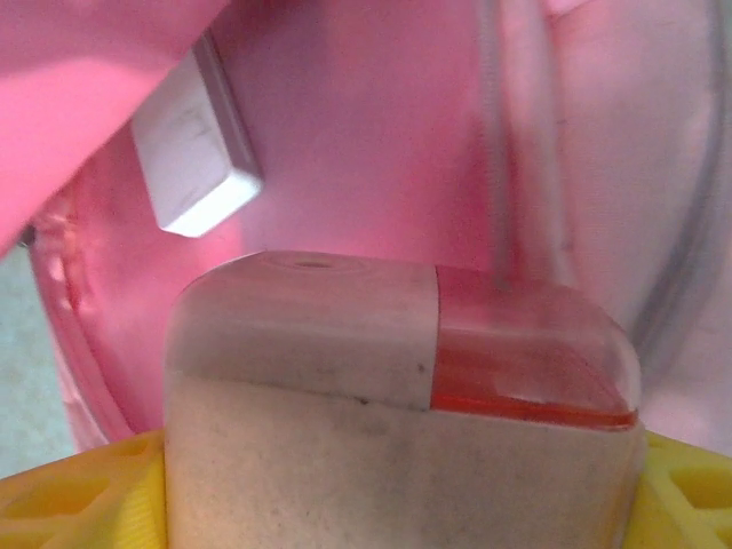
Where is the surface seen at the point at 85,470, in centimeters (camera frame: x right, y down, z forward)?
(-4.5, 3.1, 7.1)

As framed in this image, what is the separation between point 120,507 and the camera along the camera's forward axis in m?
0.06

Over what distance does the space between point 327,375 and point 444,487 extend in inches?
0.95

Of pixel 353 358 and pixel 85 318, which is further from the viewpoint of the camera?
pixel 85 318

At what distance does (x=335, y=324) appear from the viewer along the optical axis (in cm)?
7.0

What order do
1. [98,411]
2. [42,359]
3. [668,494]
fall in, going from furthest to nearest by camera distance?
[42,359], [98,411], [668,494]

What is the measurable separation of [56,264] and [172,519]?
25.9 centimetres

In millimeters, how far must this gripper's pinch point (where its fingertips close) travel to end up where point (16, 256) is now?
525

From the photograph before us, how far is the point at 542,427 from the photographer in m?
0.06

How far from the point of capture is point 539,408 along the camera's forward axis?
0.06 meters

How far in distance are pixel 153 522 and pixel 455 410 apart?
50 mm

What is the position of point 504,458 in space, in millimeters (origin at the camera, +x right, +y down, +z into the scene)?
(20, 26, 65)

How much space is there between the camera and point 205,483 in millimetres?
69

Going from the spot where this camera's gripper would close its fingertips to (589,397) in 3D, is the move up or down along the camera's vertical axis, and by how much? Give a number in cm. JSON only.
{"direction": "up", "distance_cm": 1.8}

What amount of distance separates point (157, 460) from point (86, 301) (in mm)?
236

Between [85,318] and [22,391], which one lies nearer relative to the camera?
[85,318]

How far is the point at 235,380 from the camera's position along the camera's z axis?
0.07m

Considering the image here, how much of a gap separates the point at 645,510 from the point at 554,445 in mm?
15

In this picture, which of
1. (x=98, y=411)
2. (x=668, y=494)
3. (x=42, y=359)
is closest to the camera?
(x=668, y=494)

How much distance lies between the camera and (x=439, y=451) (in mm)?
66

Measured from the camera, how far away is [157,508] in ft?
0.23

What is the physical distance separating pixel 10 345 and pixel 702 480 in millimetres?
565

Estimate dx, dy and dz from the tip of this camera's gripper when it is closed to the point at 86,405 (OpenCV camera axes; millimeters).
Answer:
(-156, 35, 154)

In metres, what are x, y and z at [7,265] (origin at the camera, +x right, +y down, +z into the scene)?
(-0.381, -0.014, 0.472)

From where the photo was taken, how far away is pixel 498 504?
0.07 meters

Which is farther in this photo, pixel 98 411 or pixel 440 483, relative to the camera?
pixel 98 411

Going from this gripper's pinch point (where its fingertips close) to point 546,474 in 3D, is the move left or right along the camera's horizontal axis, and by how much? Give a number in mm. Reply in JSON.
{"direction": "right", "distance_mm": 25}
